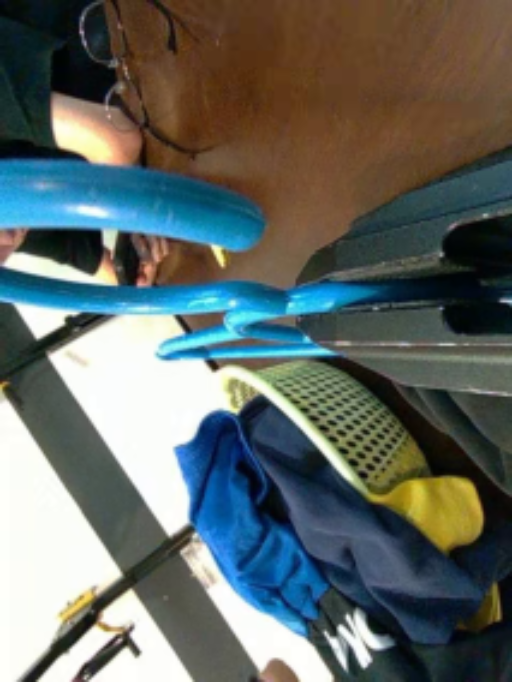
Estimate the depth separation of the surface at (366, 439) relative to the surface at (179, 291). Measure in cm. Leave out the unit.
24.9
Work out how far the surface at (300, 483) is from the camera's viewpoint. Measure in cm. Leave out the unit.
32.8
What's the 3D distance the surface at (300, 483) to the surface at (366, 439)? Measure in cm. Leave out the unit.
6.2
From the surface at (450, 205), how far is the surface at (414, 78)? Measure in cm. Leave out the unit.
16.7
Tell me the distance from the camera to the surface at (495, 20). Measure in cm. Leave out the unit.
15.7
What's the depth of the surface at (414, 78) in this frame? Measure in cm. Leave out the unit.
19.4
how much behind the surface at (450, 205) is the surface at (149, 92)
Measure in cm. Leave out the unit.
36.0
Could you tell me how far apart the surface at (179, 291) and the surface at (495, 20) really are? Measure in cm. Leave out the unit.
16.1
